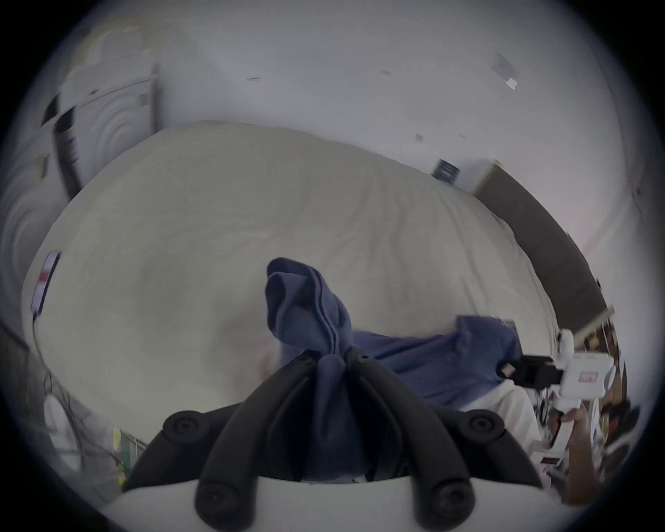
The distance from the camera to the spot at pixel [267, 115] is 816 millimeters.
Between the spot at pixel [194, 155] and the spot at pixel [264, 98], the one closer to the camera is the spot at pixel [194, 155].
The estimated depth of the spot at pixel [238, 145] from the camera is 568 millimeters.
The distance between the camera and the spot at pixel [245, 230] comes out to 345 millimeters.
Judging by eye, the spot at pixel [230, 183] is 417 millimeters from the camera.
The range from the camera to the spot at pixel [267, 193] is 427 millimeters.
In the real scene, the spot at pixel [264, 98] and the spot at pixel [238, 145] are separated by 479 millimeters, point to point.
